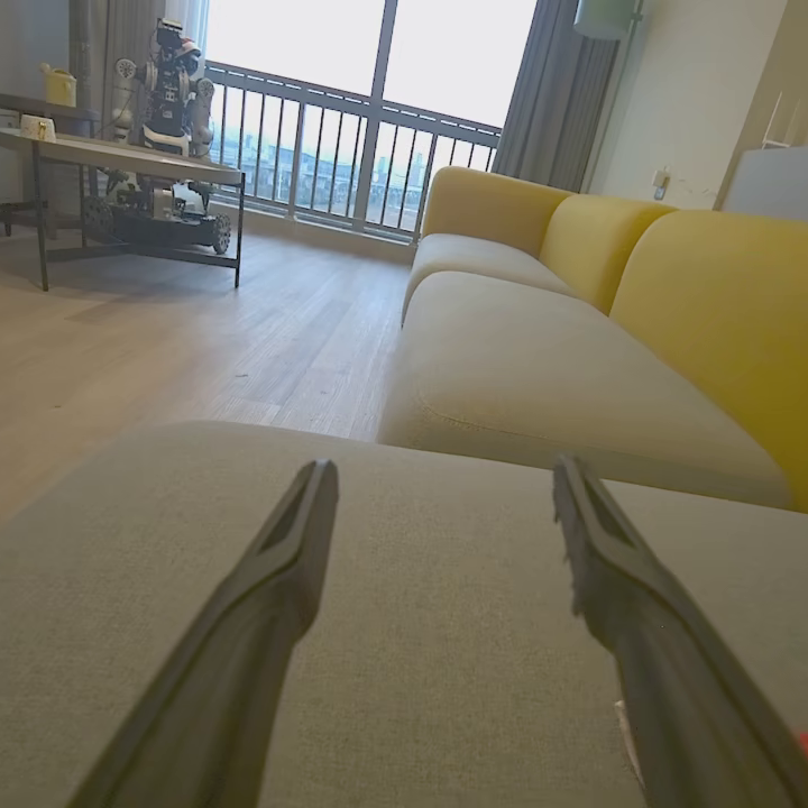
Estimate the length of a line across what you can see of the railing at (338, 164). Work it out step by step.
Actual size ~ 83.3 cm
Endpoints: (325, 221), (355, 93)
Size in pixels = sqrt((355 - 325)**2 + (221 - 93)**2) = 131 px
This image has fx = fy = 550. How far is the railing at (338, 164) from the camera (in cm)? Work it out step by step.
Depth = focal length * actual size / size in pixels = 550 * 83.3 / 131 = 349.7 cm
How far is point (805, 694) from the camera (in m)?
0.305
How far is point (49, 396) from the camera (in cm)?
119.0
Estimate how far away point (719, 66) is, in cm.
192.8
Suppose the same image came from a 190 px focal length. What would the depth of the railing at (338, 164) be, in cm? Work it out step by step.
Depth = focal length * actual size / size in pixels = 190 * 83.3 / 131 = 120.8 cm
